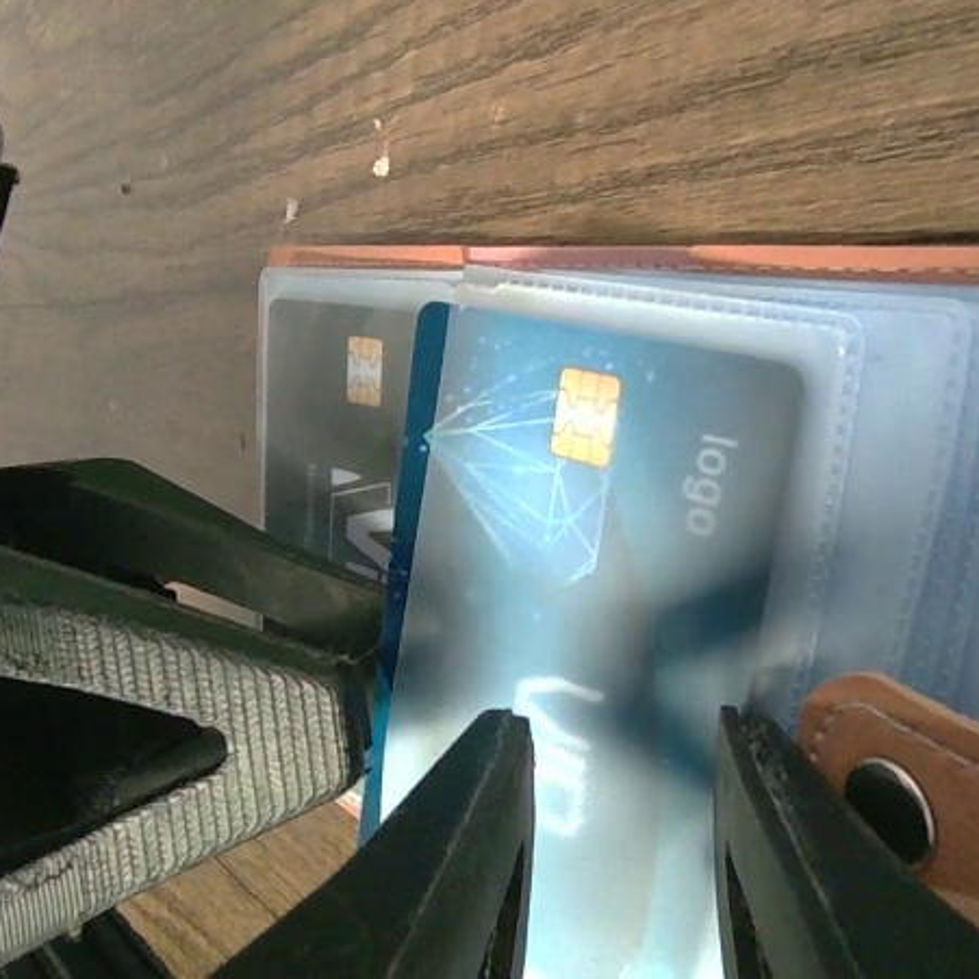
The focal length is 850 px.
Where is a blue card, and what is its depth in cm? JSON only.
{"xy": [595, 478], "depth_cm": 10.1}
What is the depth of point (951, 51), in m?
0.086
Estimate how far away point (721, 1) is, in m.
0.104
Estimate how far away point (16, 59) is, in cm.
29.8
